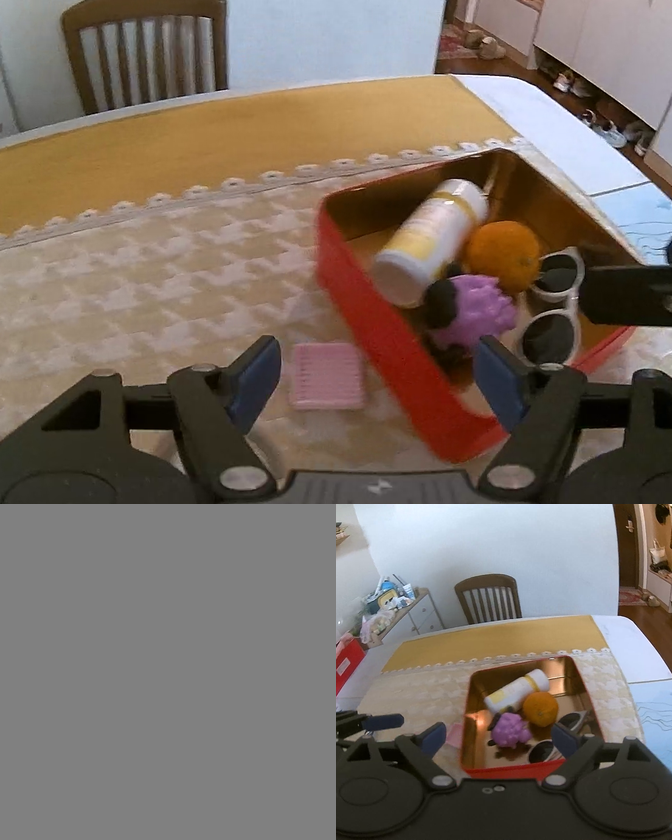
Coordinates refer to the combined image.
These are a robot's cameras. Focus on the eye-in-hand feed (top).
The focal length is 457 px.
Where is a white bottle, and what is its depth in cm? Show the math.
Location: (430, 244)
Edge pixels: (404, 221), (454, 260)
Size in pixels = √((454 − 404)² + (260 − 221)²) = 63 px
True size ≈ 4.2 cm
Depth = focal length × true size ÷ size in pixels = 457 × 4.2 ÷ 63 = 30.5 cm
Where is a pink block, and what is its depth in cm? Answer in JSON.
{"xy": [327, 376], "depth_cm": 27.0}
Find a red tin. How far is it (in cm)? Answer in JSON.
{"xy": [382, 321], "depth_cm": 24.9}
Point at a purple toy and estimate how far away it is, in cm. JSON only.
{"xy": [479, 312], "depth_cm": 26.3}
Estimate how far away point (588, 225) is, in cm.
32.2
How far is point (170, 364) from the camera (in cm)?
26.6
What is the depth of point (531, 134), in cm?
52.1
